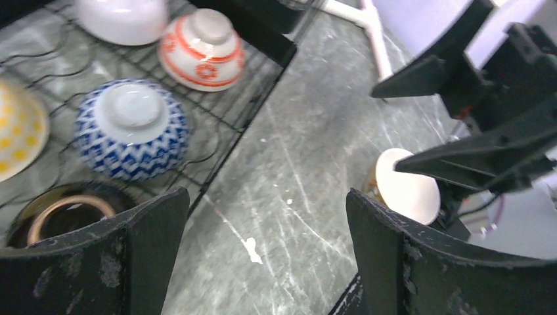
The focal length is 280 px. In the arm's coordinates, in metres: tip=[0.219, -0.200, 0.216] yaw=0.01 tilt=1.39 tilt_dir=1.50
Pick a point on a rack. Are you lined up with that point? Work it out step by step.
Rack: pixel (56, 60)
Going straight down, the gripper lands at: (202, 252)
Gap right in the image ≈ -0.201 m
Gap up in the image ≈ 0.203 m
Image right, in the arm's axes = (cos(yaw), sin(yaw)) = (cos(0.01), sin(0.01)) = (1.000, 0.010)
Image up, in the arm's axes = (-sin(yaw), cos(yaw)) = (-0.010, 1.000)
Move = gap right × image right + gap up × image up = -0.201 × (1.000, 0.010) + 0.203 × (-0.010, 1.000) = (-0.203, 0.201) m
Goal = tip + move = (0.219, -0.200) + (-0.203, 0.201) = (0.016, 0.001) m
Length of the move = √((-0.203)² + 0.201²) = 0.286 m
Lined up (within 0.02 m)? 0.286 ≥ 0.02, so no
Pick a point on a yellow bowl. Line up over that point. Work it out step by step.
Yellow bowl: pixel (23, 116)
Going straight down, the gripper lands at: (202, 252)
Gap right in the image ≈ -0.182 m
Gap up in the image ≈ 0.097 m
Image right, in the arm's axes = (cos(yaw), sin(yaw)) = (cos(0.01), sin(0.01)) = (1.000, 0.010)
Image up, in the arm's axes = (-sin(yaw), cos(yaw)) = (-0.010, 1.000)
Move = gap right × image right + gap up × image up = -0.182 × (1.000, 0.010) + 0.097 × (-0.010, 1.000) = (-0.183, 0.095) m
Goal = tip + move = (0.219, -0.200) + (-0.183, 0.095) = (0.036, -0.105) m
Length of the move = √((-0.183)² + 0.095²) = 0.206 m
Already lined up (within 0.02 m)? 0.206 ≥ 0.02, so no
